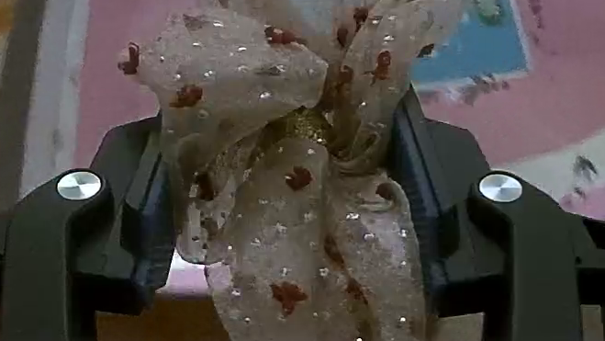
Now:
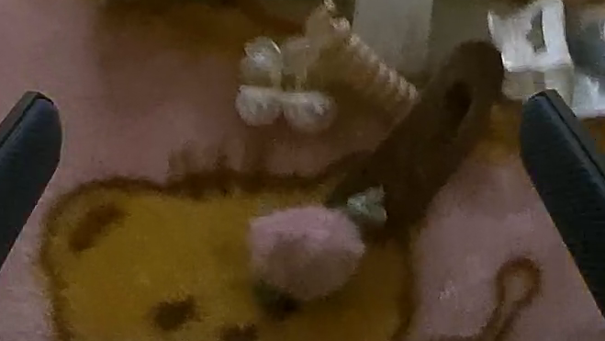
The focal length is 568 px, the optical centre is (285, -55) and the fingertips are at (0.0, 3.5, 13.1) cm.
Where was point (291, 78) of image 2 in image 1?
out of view
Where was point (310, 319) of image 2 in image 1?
out of view
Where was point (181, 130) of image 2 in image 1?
out of view
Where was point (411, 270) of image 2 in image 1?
out of view
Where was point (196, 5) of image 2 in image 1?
[178, 316]
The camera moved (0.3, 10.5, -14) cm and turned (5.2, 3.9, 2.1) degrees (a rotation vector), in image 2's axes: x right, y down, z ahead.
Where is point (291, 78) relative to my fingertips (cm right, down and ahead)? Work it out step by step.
Match in image 1: out of view, so can't triangulate
Depth by eye ≈ 23.2 cm
Right of the camera = (x − centre x) × depth / focal length = (291 − 285) × 23.2 / 568 = 0.2 cm
Down from the camera = (y − centre y) × depth / focal length = (78 − (-55)) × 23.2 / 568 = 5.4 cm
Offset = (right, down, depth) − fingertips = (0.2, 5.4, 23.2) − (0.0, 3.5, 13.1) = (0.2, 1.9, 10.1) cm
If I closed now, would that point be between the fingertips? no
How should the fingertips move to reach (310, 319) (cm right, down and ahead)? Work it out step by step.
Match in image 1: out of view, so can't triangulate
Depth by eye ≈ 17.2 cm
Right of the camera ≈ 0.9 cm
Down from the camera ≈ 13.5 cm
Offset = (right, down, depth) − fingertips = (0.9, 13.5, 17.2) − (0.0, 3.5, 13.1) = (0.9, 10.0, 4.1) cm
If I closed now, would that point be between the fingertips? no
